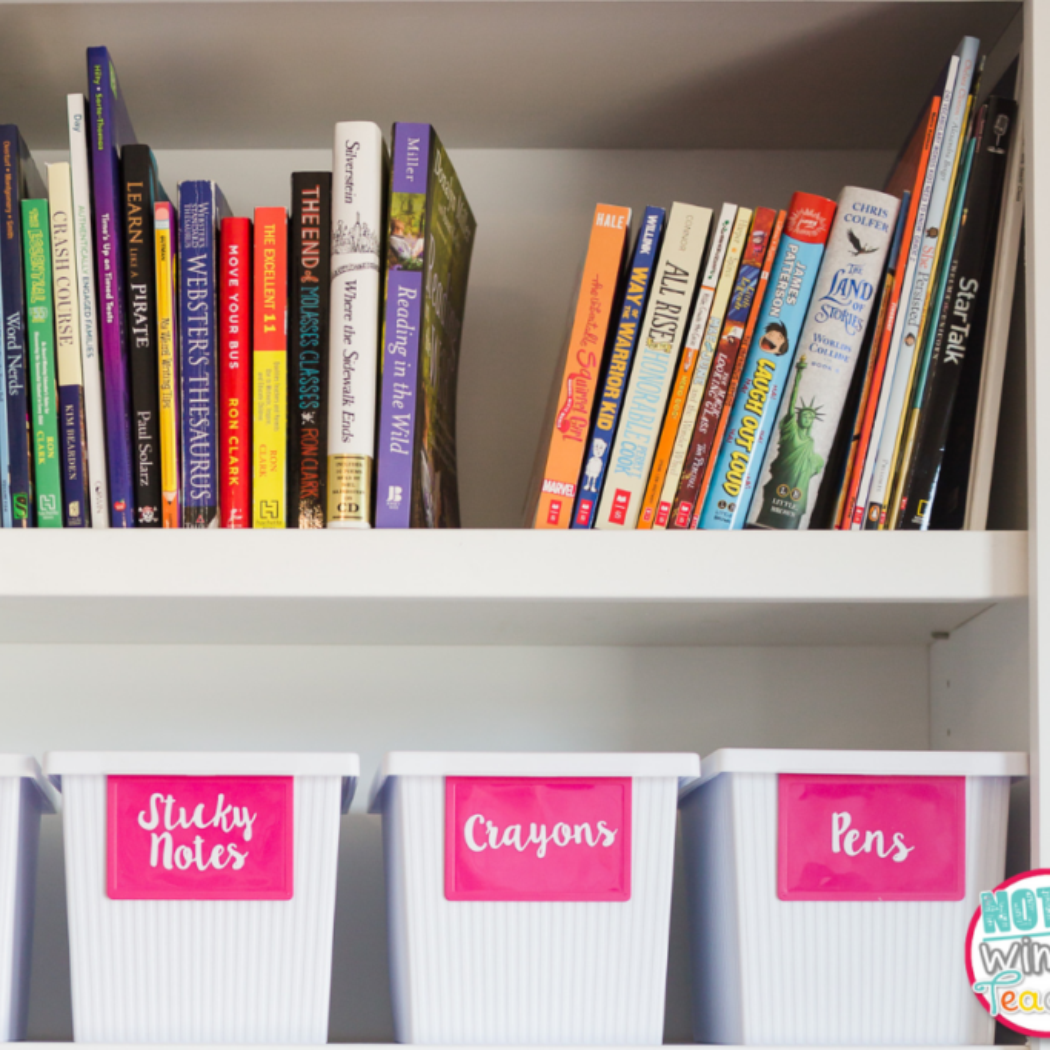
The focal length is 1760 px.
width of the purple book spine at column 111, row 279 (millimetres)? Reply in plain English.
It's about 14 millimetres across.
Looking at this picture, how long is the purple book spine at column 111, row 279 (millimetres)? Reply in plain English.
276 millimetres or so.
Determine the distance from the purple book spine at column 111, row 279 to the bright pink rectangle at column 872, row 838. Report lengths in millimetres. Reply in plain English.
Around 536 millimetres, point to point.
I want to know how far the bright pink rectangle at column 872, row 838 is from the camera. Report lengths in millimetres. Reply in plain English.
Its depth is about 983 millimetres.
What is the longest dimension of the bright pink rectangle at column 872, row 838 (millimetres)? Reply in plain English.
It measures roughly 106 millimetres.
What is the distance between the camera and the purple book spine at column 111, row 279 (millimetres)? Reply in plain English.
It's about 1019 millimetres away.
